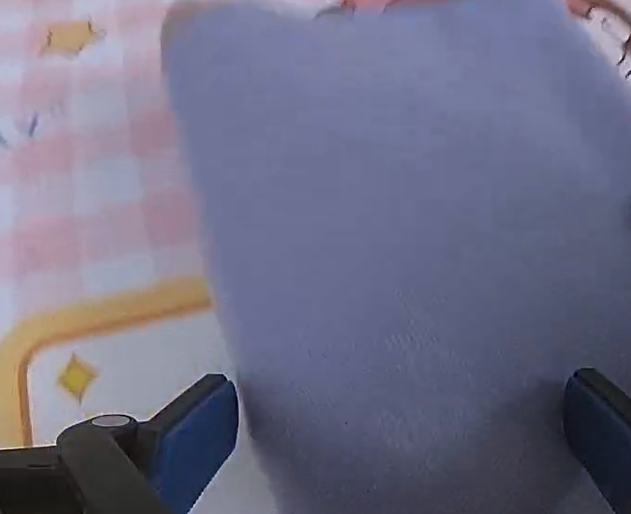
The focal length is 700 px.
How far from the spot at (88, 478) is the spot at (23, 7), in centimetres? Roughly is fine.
roughly 36 centimeters
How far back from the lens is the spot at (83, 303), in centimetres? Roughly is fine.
roughly 23 centimeters
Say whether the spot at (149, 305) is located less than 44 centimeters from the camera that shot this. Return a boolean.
true
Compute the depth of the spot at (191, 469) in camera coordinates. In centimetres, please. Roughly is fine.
roughly 11 centimeters
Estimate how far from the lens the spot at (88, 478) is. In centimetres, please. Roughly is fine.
roughly 8 centimeters
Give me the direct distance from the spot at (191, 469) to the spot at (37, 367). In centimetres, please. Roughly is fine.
roughly 12 centimeters
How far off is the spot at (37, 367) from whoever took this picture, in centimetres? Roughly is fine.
roughly 21 centimeters
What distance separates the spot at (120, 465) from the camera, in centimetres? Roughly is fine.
roughly 9 centimeters
